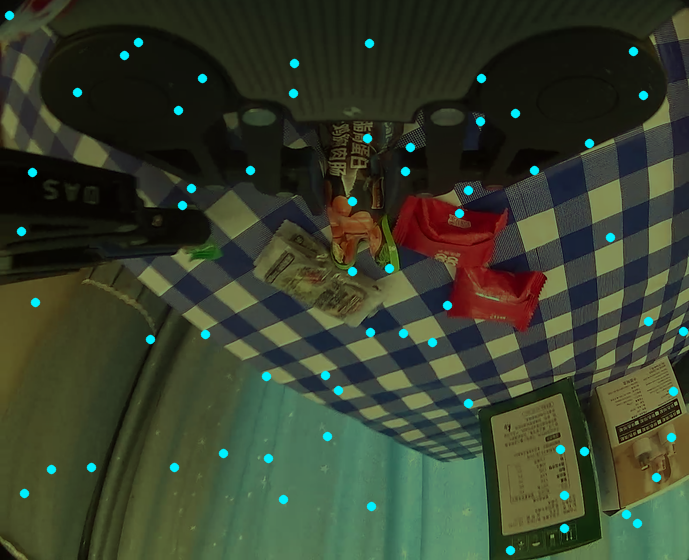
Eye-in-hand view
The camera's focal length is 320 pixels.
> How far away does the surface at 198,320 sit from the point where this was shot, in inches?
approximately 10.8 in
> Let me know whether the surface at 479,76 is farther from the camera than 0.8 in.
yes
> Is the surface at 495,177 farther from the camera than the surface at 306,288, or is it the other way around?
the surface at 306,288
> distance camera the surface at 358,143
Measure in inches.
approximately 4.8 in
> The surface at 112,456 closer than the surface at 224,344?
no
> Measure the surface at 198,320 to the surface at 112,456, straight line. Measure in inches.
approximately 35.4 in
